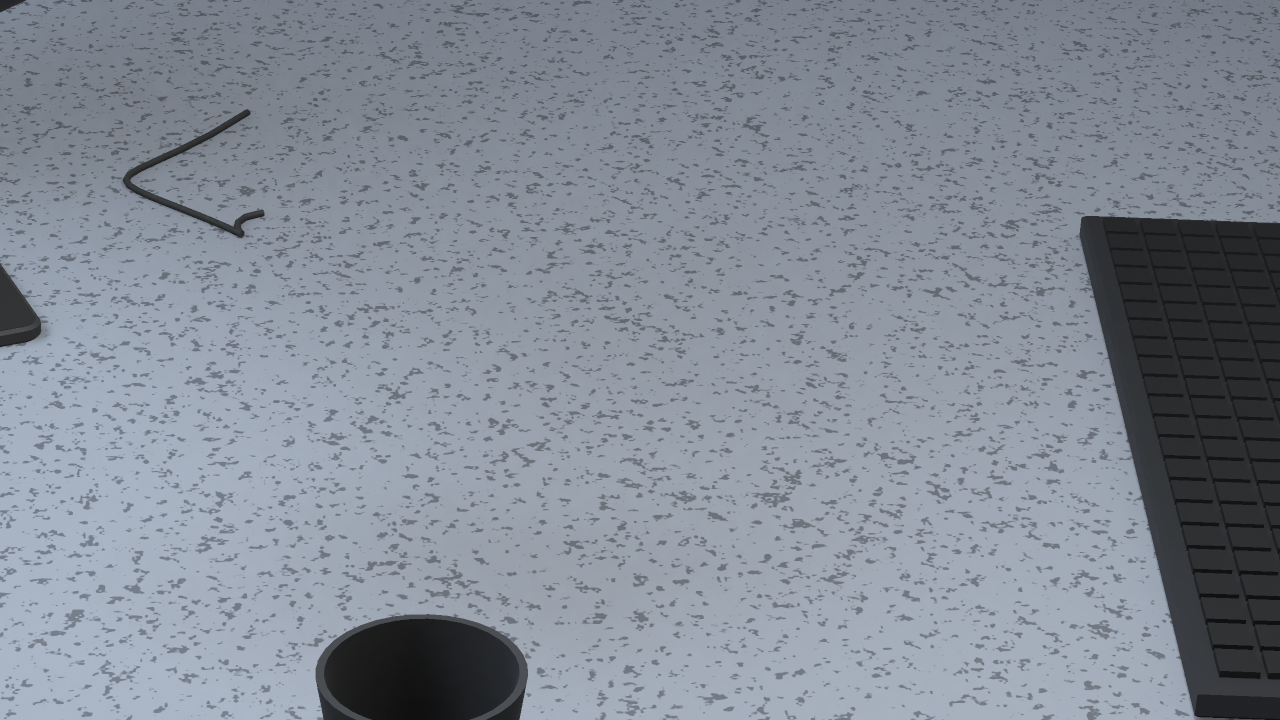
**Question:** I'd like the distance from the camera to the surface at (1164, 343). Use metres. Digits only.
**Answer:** 1.48

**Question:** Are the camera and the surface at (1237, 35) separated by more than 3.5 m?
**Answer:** No.

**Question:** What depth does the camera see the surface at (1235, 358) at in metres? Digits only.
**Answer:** 1.47

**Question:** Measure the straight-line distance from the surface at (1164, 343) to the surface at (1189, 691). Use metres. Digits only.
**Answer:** 0.27

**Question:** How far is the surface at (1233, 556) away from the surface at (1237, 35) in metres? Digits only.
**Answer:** 0.63

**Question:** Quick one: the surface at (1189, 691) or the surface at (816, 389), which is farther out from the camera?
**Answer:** surface at (816, 389)

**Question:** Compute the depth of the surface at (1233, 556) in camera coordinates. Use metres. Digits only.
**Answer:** 1.32

